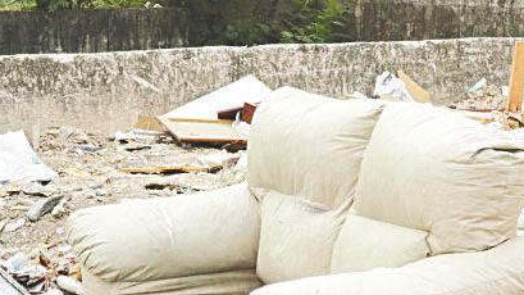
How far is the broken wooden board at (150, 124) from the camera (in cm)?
1069.5
